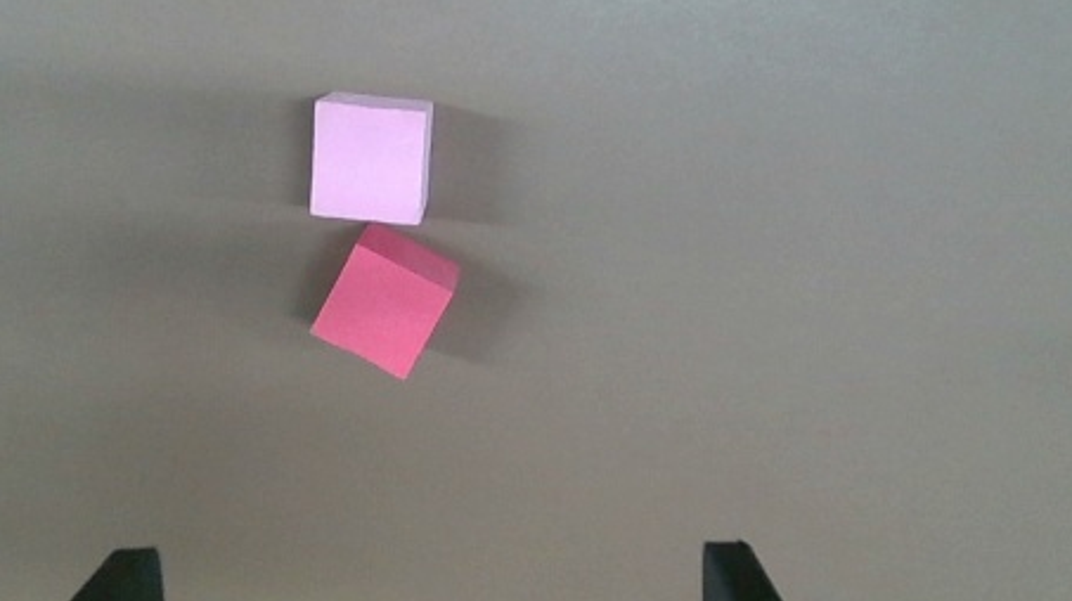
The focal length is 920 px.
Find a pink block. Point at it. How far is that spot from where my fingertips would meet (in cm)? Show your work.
Where the fingertips would meet: pixel (435, 559), depth ≈ 16.4 cm
Pink block: pixel (391, 292), depth ≈ 50.4 cm
Forward = object depth - fingertip depth = 50.4 - 16.4 = 34.0 cm
Right of the fingertips ≈ -4.6 cm
Down from the fingertips ≈ -2.3 cm
Distance = sqrt(forward^2 + right^2 + down^2) = sqrt(34.0^2 + (-4.6)^2 + (-2.3)^2) = 34.4 cm
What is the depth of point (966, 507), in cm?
58.7
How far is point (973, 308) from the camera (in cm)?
55.5
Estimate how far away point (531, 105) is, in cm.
53.4
